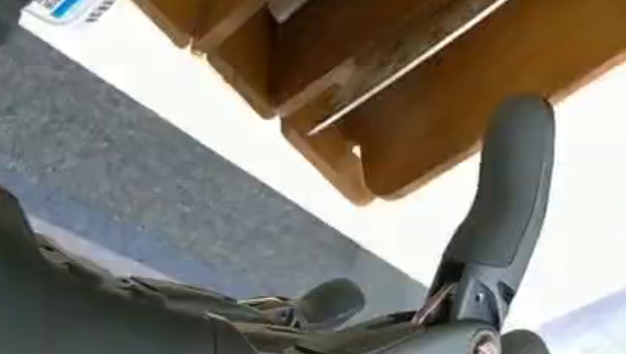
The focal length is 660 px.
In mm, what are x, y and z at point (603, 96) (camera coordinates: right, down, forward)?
(157, -43, 334)

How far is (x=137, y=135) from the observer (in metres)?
1.438

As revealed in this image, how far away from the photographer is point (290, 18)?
182 mm

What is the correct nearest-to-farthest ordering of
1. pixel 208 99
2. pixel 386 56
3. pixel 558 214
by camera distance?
pixel 386 56 < pixel 208 99 < pixel 558 214

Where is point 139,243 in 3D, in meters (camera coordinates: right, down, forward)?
(-0.413, 0.159, 1.732)

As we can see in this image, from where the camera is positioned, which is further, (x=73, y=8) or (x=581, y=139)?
(x=581, y=139)

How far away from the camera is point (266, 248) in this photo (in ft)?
5.748

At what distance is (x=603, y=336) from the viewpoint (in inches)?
83.62

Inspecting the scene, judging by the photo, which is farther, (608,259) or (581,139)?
(608,259)

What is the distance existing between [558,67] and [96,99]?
1.311 metres

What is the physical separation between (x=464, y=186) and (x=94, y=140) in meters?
1.190

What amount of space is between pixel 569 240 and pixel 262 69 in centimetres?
34.3

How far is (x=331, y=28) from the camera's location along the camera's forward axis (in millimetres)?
165

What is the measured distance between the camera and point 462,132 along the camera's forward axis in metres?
0.156

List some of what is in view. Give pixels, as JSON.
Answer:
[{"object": "card", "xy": [432, 29]}]

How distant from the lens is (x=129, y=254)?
1763mm

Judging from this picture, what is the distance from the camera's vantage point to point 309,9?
0.177 metres

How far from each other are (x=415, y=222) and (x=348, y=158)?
24.3 cm
